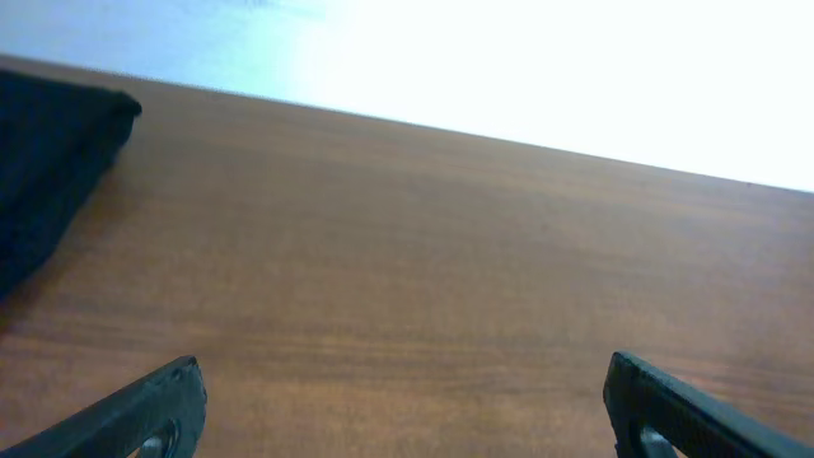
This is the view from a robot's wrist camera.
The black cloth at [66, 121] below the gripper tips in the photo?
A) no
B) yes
A)
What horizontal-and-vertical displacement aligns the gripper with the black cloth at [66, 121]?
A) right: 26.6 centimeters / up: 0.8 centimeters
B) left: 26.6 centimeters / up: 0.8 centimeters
B)
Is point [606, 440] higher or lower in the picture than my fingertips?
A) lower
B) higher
A)
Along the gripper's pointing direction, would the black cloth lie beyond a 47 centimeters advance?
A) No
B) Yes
A)
